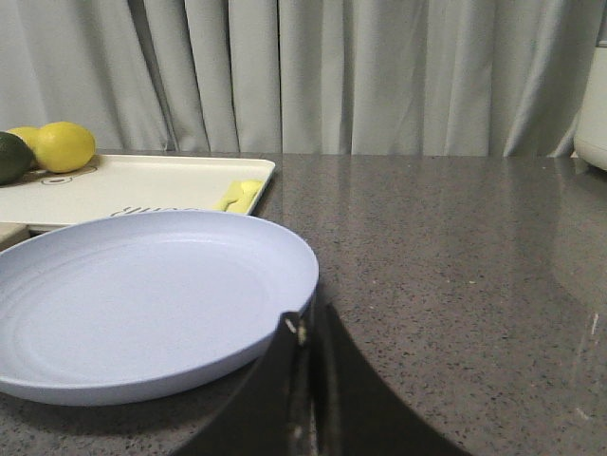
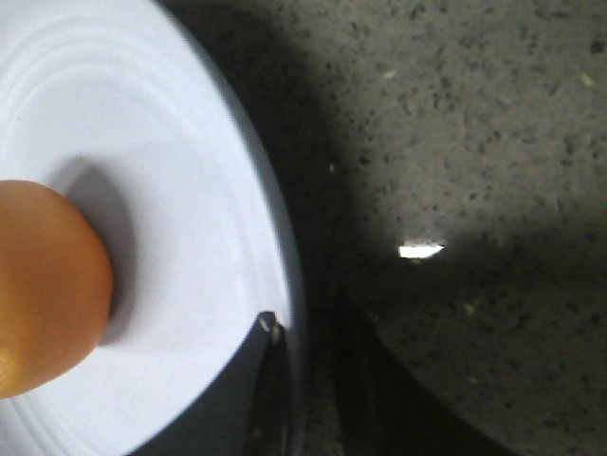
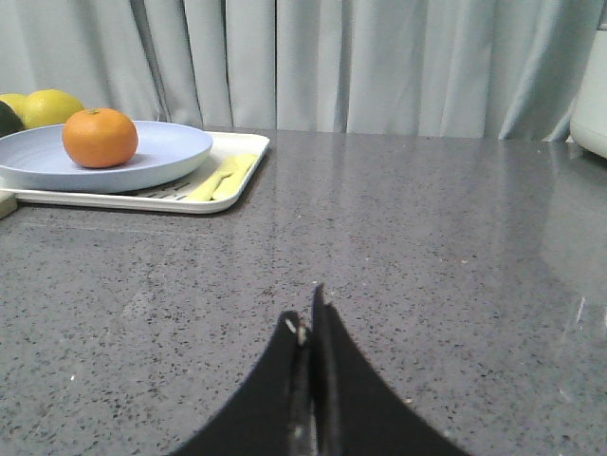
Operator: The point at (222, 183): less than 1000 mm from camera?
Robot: yep
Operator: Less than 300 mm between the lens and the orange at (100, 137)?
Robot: nope
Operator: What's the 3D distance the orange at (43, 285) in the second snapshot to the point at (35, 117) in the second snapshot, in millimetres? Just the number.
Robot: 82
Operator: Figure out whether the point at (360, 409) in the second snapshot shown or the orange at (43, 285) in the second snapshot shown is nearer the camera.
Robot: point at (360, 409) in the second snapshot shown
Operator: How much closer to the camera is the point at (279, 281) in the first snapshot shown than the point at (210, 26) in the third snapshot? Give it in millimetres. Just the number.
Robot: 367
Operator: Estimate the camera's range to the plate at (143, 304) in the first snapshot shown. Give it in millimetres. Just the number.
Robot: 322
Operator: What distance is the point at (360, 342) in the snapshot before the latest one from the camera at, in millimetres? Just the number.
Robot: 93
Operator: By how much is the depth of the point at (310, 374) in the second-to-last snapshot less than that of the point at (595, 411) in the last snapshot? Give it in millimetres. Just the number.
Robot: 83
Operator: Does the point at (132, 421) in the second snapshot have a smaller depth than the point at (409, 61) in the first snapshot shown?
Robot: yep
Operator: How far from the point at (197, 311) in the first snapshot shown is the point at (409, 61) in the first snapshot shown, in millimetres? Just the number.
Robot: 529
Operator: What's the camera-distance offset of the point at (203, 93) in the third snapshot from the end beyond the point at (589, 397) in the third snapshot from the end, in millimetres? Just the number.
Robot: 502
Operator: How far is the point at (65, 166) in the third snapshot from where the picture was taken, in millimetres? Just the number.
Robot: 523
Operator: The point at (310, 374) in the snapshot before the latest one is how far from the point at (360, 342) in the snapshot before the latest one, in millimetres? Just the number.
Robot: 50
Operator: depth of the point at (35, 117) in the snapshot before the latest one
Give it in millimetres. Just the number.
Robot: 183
